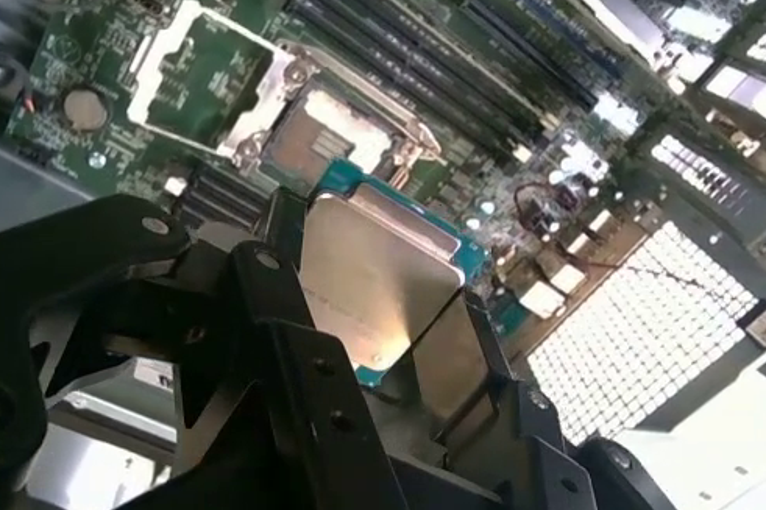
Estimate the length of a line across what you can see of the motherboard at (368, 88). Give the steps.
Real size ≈ 29.9 cm
Opposite edges: (35, 88), (680, 88)
Size in pixels = 680 - 35 = 645 px
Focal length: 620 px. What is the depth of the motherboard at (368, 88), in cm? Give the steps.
Depth = focal length * real size / size in pixels = 620 * 29.9 / 645 = 28.7 cm
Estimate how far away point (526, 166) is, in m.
0.343
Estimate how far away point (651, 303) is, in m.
0.309
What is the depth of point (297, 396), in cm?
7.9
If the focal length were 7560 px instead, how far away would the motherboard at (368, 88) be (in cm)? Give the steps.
Depth = focal length * real size / size in pixels = 7560 * 29.9 / 645 = 350.5 cm
